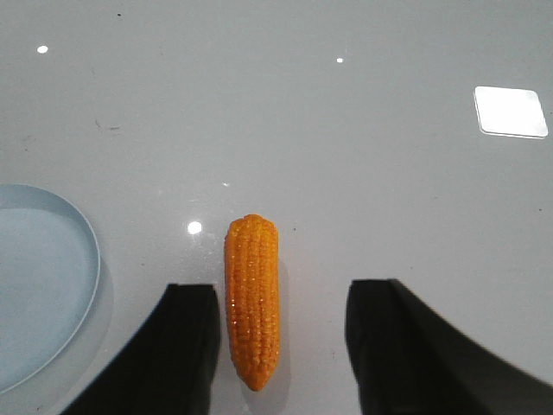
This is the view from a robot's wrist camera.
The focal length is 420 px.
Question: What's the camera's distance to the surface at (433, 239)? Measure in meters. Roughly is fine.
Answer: 0.40 m

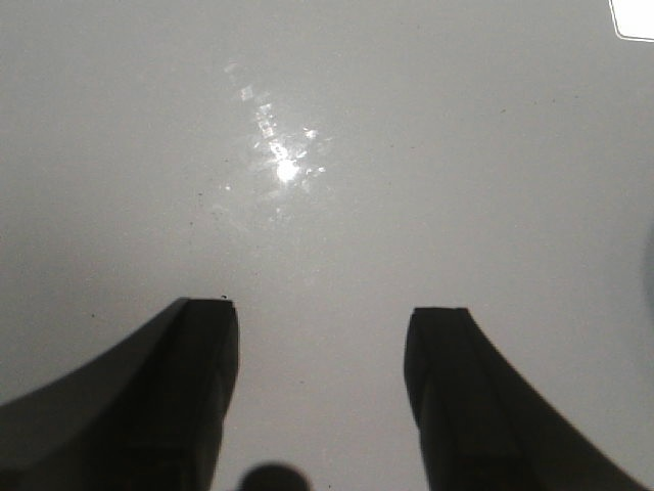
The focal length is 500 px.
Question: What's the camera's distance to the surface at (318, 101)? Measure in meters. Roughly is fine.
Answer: 0.36 m

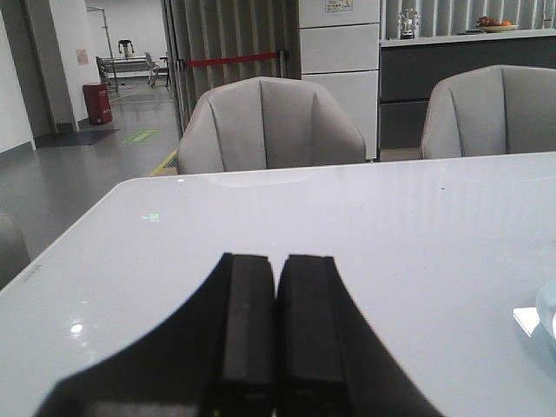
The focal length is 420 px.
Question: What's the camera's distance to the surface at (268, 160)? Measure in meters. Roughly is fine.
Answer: 1.19 m

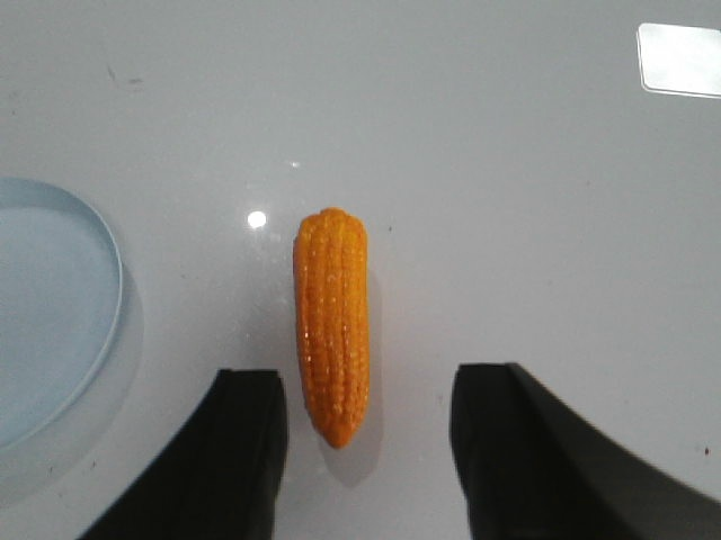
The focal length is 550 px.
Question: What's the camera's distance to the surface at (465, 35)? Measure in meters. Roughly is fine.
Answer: 0.46 m

